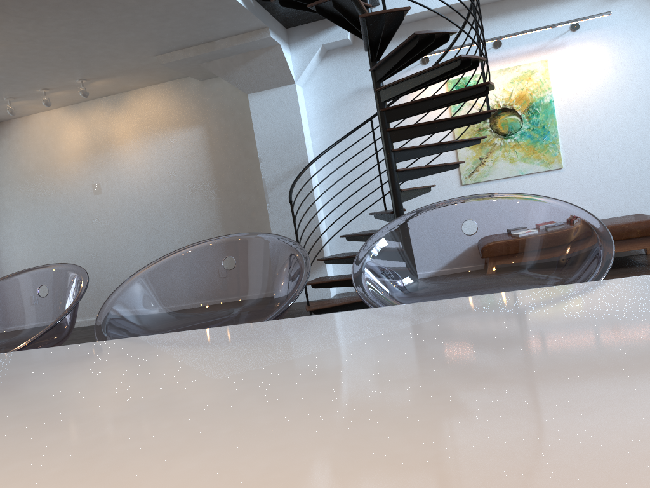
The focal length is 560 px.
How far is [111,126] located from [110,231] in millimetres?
1394

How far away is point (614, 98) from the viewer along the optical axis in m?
6.05

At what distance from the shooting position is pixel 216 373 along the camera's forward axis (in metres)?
0.71

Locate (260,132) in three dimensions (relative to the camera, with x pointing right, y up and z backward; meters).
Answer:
(-0.76, 1.32, -6.68)

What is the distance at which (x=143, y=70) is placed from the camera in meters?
6.58

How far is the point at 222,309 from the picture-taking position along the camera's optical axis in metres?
1.53

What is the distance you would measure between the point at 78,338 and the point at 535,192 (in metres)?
5.66

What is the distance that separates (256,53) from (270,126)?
0.83 meters

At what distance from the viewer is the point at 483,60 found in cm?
457

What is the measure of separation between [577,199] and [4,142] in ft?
24.7

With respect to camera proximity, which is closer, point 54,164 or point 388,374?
point 388,374

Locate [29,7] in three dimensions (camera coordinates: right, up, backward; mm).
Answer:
(-2321, 1857, -4422)

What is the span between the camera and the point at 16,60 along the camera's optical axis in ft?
18.2

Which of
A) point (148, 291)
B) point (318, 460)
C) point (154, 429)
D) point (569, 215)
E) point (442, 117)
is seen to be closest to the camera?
point (318, 460)

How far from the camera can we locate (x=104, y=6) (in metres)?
4.64

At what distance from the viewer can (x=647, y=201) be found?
19.9 ft

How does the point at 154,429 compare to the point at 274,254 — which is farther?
the point at 274,254

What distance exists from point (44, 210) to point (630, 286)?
27.1 ft

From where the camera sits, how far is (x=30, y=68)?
585 cm

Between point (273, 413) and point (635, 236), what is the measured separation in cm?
562

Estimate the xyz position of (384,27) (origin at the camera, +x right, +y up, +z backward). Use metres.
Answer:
(0.48, 1.73, -4.50)

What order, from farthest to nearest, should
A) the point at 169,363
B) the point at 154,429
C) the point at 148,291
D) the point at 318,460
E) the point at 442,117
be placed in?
the point at 442,117, the point at 148,291, the point at 169,363, the point at 154,429, the point at 318,460

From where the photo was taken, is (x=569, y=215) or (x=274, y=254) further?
(x=274, y=254)
